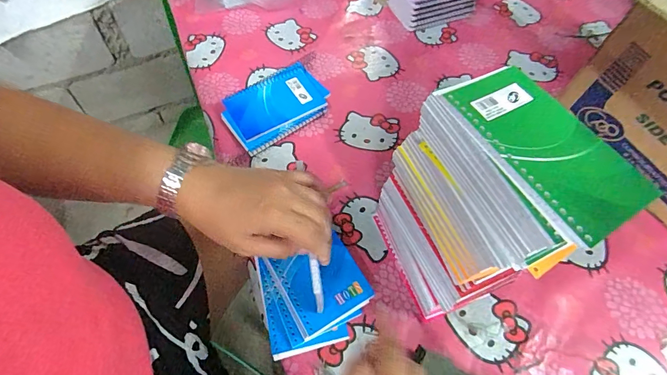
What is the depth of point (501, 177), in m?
0.302
